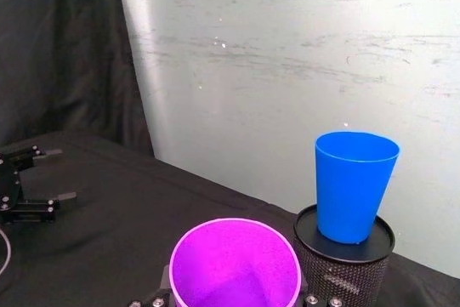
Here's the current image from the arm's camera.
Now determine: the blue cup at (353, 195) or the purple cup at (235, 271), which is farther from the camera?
The blue cup

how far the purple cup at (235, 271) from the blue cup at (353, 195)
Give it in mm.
132 millimetres

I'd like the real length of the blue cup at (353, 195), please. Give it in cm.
9.5 centimetres

